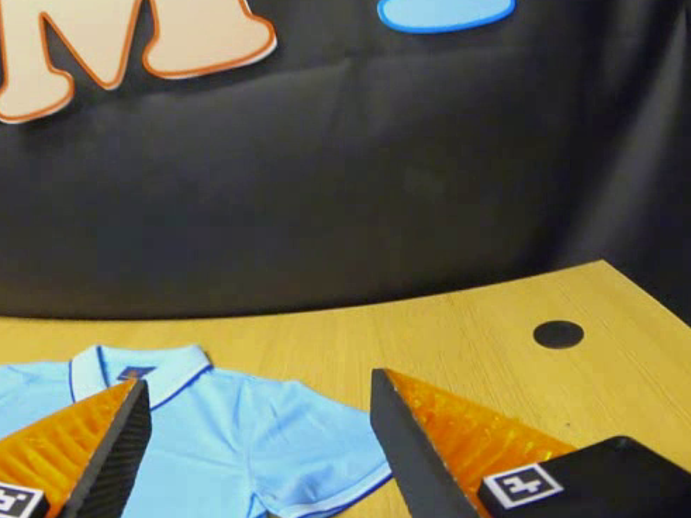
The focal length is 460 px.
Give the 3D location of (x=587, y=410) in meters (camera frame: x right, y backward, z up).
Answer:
(0.216, -0.335, -0.157)

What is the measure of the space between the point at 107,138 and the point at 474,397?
50.1cm

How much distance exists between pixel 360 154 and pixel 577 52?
12.96 inches

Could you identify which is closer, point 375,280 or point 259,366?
point 259,366

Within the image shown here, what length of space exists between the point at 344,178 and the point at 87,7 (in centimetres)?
38.4

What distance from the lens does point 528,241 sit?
1.908ft

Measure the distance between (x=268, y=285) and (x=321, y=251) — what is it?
0.09m

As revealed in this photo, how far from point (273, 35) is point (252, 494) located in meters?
0.50

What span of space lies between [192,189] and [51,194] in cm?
19.2

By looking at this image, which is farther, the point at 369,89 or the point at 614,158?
the point at 614,158

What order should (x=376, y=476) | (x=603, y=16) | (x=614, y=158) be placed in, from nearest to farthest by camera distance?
(x=376, y=476) < (x=603, y=16) < (x=614, y=158)

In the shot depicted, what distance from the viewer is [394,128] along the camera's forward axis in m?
0.48

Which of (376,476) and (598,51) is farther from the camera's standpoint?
(598,51)

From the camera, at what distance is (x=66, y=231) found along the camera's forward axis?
50.5 centimetres

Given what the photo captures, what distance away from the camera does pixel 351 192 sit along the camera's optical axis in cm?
51.2

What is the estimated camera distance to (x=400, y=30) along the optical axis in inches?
17.25

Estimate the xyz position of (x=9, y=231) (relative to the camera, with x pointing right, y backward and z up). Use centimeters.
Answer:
(-45.4, -49.4, 2.4)

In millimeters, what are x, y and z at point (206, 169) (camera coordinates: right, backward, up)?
(-157, -484, 113)

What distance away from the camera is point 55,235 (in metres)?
0.51

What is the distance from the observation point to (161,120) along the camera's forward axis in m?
0.45

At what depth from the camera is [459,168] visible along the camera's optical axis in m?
0.51

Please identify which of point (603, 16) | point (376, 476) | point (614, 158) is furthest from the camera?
point (614, 158)

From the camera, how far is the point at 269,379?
1.480 ft
